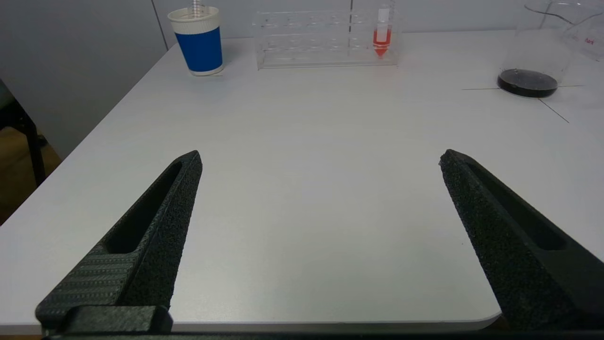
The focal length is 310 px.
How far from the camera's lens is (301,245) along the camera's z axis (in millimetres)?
249

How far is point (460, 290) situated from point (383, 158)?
0.500ft

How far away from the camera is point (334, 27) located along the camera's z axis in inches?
22.41

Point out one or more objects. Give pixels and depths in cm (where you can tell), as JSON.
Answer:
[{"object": "glass beaker", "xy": [531, 56]}, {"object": "blue-and-white paper cup", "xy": [198, 39], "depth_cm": 47.4}]

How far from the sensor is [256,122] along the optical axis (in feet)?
1.304

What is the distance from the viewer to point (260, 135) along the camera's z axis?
37.4cm

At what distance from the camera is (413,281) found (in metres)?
0.221

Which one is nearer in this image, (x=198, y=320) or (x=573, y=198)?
(x=198, y=320)

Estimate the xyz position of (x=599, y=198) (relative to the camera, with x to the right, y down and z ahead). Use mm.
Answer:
(274, 28, 275)

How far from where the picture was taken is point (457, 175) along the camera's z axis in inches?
4.44

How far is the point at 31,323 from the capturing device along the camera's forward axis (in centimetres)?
20.9

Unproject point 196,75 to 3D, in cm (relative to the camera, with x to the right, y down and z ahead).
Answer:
(-17.7, -15.8, 52.2)

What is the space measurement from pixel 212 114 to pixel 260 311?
286 millimetres

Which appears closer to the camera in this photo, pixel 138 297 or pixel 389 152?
pixel 138 297

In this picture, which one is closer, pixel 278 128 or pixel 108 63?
pixel 278 128

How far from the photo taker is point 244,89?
474mm

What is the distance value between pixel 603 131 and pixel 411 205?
0.271 m

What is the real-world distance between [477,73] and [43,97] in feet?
3.262
